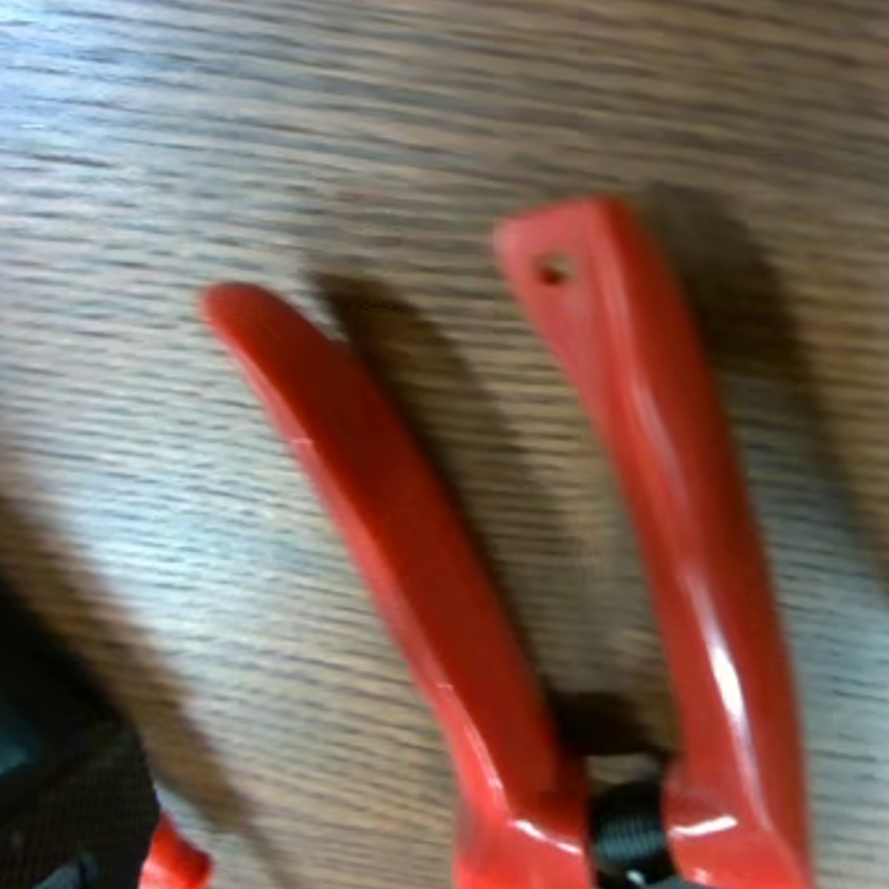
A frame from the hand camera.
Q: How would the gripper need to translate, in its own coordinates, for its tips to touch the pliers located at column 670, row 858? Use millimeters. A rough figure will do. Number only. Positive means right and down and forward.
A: 14, 27, 12
